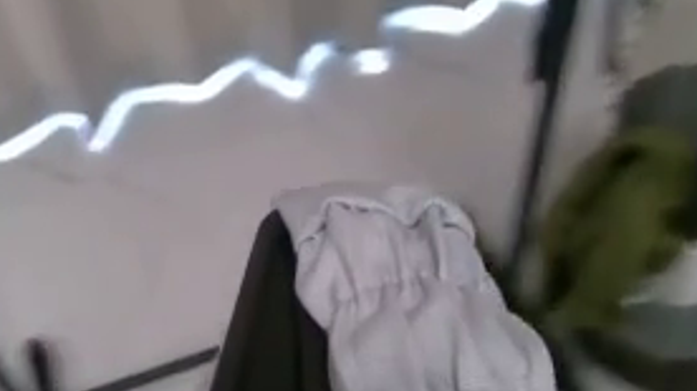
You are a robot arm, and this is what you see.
(1) Find the depth of the surface at column 412, row 87. Report lengths in metres. No need to be exact. Leave out the unit.
Solution: 1.7
(2) How far is the surface at column 99, row 250 from where the picture was taken in metres? No need to be exact. Leave out the unit.
Solution: 1.4
(3) What's the 3D distance the surface at column 412, row 87 to the surface at column 213, row 64 in metres? No need to be exact. Leave out the unit.
Solution: 0.4
(4) Range to the surface at column 481, row 74 in metres? No need to be exact. Leave out the unit.
Solution: 1.7
(5) the depth at the surface at column 94, row 266 in metres? No need to be exact. Leave out the unit.
Solution: 1.4
(6) The surface at column 258, row 107 is how far from the surface at column 481, row 74 in metres? No need to be exact. Leave out the unit.
Solution: 0.4
(7) Tell me how far into the scene the surface at column 213, row 64 sits, measured from the camera. Report lengths in metres. No need to be exact. Leave out the unit.
Solution: 1.6
